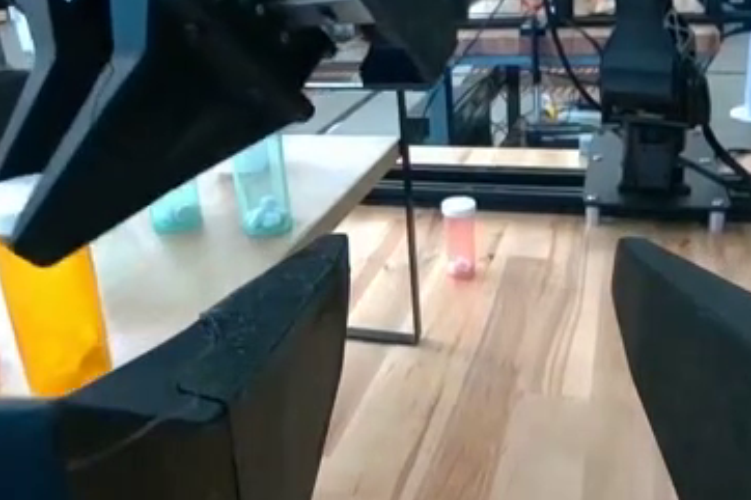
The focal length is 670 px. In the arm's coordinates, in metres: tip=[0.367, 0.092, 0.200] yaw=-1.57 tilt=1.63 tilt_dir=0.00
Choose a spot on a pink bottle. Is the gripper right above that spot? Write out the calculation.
Pink bottle: at (459, 206)
Where the gripper would land: below the picture
Error right in the picture ≈ -0.004 m
Error up in the picture ≈ 0.392 m
Picture right, in the arm's axes = (cos(yaw), sin(yaw)) = (cos(-1.57), sin(-1.57)) = (0.001, -1.000)
Picture up, in the arm's axes = (-sin(yaw), cos(yaw)) = (1.000, 0.001)
Move = error right · picture right + error up · picture up = -0.004 · (0.001, -1.000) + 0.392 · (1.000, 0.001) = (0.392, 0.004) m
New position = tip + move = (0.367, 0.092) + (0.392, 0.004) = (0.759, 0.096) m
Length of the move = √(0.392² + 0.004²) = 0.392 m
Lined up (within 0.02 m)? 0.392 ≥ 0.02, so no
